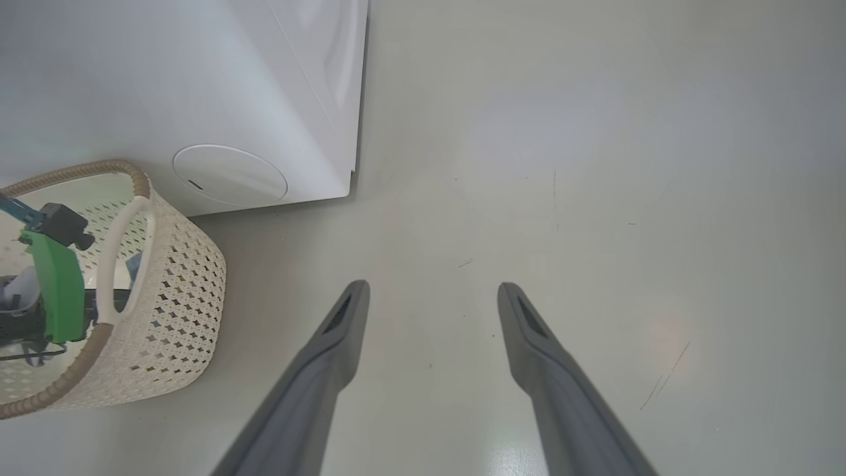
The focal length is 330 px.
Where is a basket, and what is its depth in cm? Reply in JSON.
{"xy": [142, 356], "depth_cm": 25.5}
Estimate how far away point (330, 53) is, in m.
0.369
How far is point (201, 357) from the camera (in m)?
0.319
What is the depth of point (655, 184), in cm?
33.6
